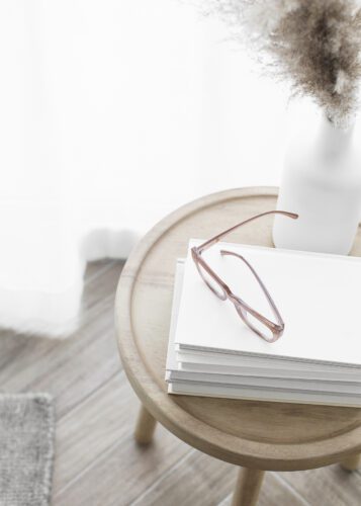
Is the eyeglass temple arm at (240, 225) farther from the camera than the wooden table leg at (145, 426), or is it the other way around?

The wooden table leg is deeper.

